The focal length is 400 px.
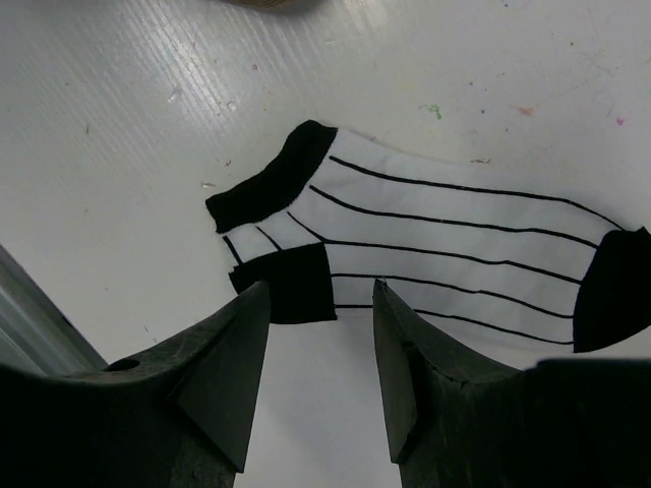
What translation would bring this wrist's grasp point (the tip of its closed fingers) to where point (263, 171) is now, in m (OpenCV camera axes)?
(-0.025, -0.049, 0.026)

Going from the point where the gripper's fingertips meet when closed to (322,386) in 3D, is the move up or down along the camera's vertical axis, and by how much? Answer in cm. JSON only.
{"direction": "down", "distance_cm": 6.2}

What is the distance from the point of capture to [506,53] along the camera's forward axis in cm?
16.4

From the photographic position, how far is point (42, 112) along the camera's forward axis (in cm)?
17.7

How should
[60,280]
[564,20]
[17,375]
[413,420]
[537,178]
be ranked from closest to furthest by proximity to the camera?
[17,375] < [413,420] < [564,20] < [537,178] < [60,280]

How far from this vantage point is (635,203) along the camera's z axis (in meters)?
0.184

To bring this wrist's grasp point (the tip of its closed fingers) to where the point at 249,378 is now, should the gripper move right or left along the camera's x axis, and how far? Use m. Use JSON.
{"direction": "left", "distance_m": 0.019}

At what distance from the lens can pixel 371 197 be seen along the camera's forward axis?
0.605 feet

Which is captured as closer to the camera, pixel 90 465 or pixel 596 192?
pixel 90 465

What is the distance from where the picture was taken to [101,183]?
18.7 centimetres

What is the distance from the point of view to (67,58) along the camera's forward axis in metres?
0.169

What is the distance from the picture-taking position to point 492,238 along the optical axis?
0.189m

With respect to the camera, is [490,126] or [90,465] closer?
[90,465]

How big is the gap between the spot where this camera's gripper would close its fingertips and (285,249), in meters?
0.045

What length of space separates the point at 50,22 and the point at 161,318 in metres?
0.142

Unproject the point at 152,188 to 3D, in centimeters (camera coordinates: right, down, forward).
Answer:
(-8.5, -2.5, 18.7)

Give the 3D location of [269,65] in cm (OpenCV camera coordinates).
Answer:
(-2.7, -7.5, 16.8)

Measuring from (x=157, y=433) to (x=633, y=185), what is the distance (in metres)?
0.211

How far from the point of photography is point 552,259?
0.181m

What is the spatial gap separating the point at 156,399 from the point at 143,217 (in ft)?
0.502

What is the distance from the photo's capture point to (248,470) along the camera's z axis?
24.5cm

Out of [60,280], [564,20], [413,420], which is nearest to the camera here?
[413,420]

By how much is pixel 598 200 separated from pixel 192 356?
0.188 metres

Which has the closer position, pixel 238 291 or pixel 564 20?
pixel 564 20

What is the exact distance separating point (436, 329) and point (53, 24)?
0.633ft

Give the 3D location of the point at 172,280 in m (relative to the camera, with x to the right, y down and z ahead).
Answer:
(-0.082, 0.019, 0.203)

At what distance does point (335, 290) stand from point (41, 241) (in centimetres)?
14.9
